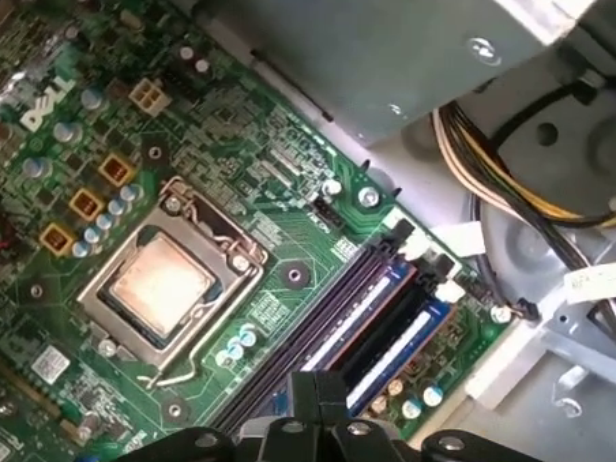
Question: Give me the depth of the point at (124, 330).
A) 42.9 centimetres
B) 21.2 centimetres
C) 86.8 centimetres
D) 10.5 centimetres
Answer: B) 21.2 centimetres

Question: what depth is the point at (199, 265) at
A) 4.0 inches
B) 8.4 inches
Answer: B) 8.4 inches

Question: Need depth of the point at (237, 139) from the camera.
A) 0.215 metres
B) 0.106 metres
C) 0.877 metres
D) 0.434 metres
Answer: A) 0.215 metres

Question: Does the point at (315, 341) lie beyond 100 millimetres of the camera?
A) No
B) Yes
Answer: B) Yes

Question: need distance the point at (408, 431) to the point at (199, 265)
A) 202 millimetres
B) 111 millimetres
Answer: B) 111 millimetres

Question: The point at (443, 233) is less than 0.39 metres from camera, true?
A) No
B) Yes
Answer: B) Yes

